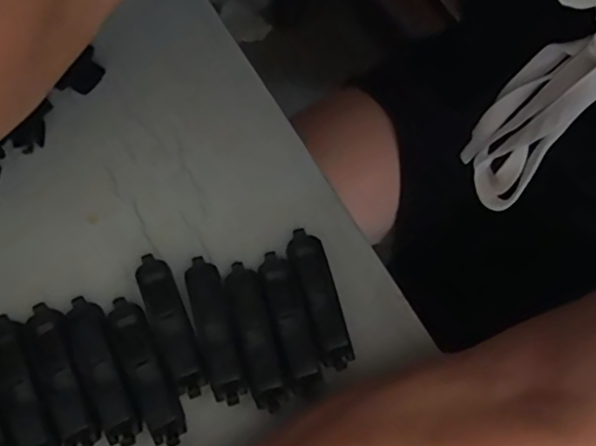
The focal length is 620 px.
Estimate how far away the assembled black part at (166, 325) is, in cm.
30.7
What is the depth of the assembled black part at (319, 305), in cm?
31.9
